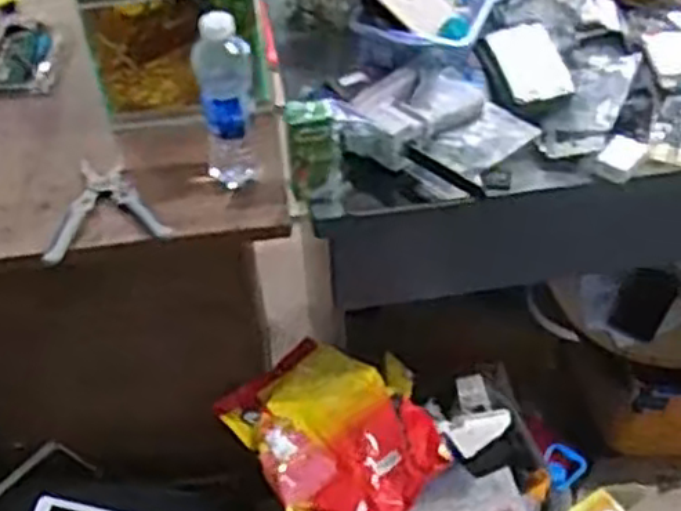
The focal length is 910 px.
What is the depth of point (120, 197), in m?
1.06
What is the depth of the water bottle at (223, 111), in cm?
101.7
